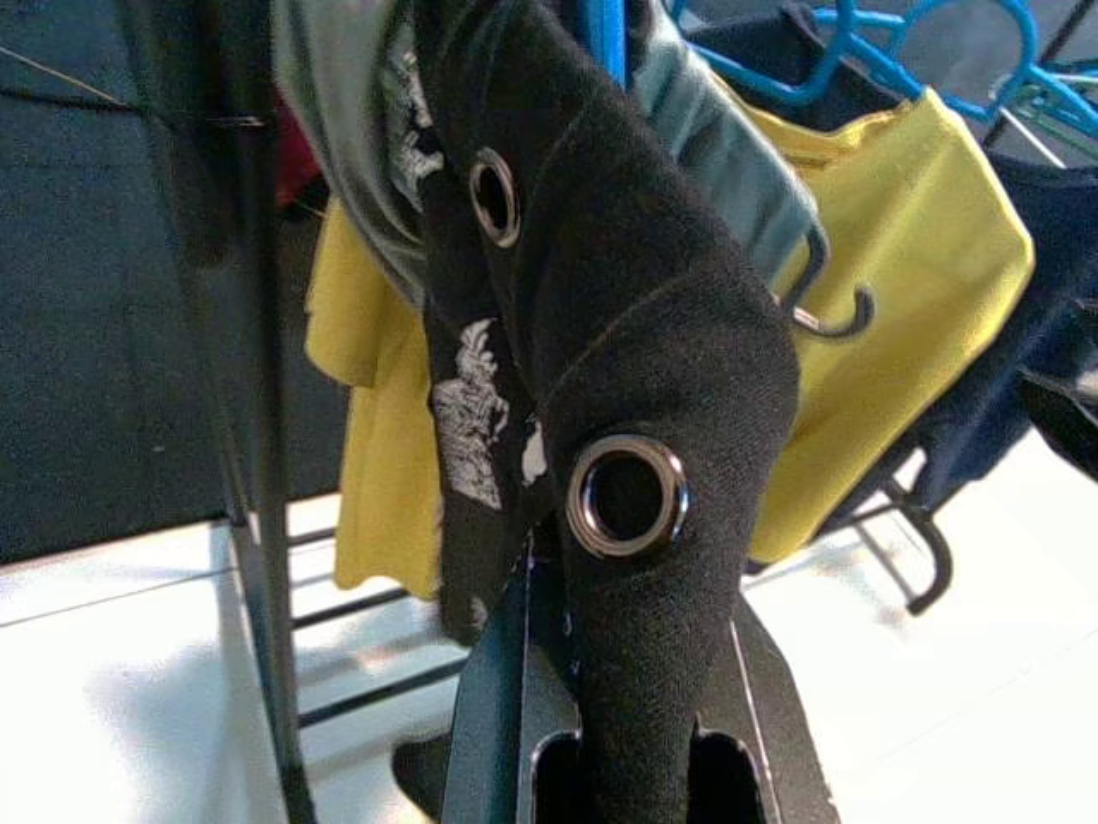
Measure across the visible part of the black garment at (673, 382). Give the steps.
Actual size: about 2.8 cm
Endpoints: (538, 414), (794, 355)
Size in pixels = sqrt((794 - 538)^2 + (414 - 355)^2) = 263 px
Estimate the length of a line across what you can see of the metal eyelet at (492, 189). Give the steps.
Actual size: about 1.5 cm
Endpoints: (482, 148), (507, 248)
Size in pixels = sqrt((507 - 482)^2 + (248 - 148)^2) = 103 px
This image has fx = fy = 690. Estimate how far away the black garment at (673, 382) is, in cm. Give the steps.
Depth = focal length * actual size / size in pixels = 690 * 2.8 / 263 = 7.3 cm
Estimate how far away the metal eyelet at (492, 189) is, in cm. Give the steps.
Depth = focal length * actual size / size in pixels = 690 * 1.5 / 103 = 10.0 cm
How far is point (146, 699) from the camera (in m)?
0.721
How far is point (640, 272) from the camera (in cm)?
7.2
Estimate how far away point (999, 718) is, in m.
0.941
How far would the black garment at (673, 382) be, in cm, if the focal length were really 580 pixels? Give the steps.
Depth = focal length * actual size / size in pixels = 580 * 2.8 / 263 = 6.2 cm
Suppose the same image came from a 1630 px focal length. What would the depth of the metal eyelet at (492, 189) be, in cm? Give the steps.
Depth = focal length * actual size / size in pixels = 1630 * 1.5 / 103 = 23.7 cm
